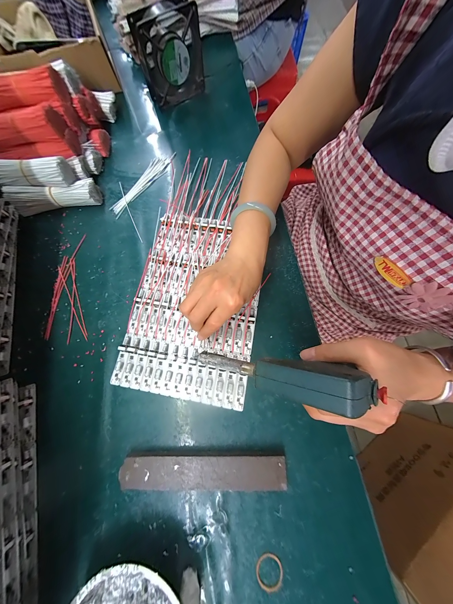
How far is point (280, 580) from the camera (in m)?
0.217
